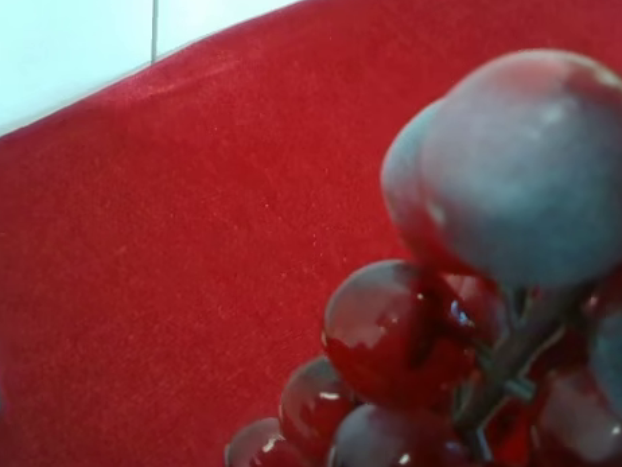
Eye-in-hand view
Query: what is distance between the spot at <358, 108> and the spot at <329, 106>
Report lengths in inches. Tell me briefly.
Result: Roughly 0.8 in.
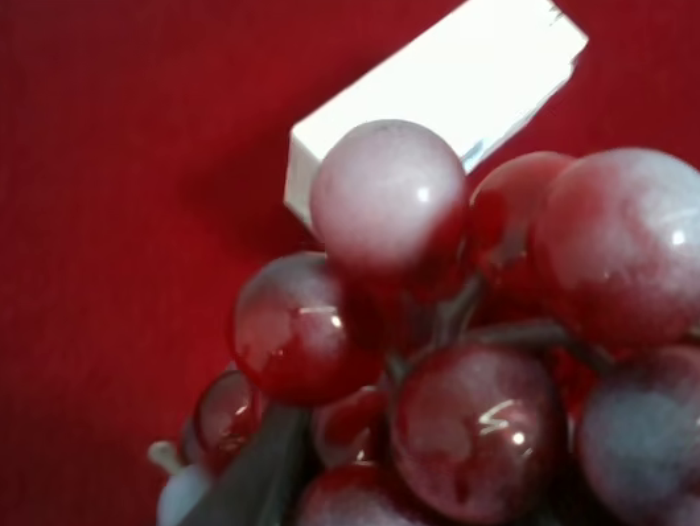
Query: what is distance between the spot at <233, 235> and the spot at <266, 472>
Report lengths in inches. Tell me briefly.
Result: Roughly 9.1 in.
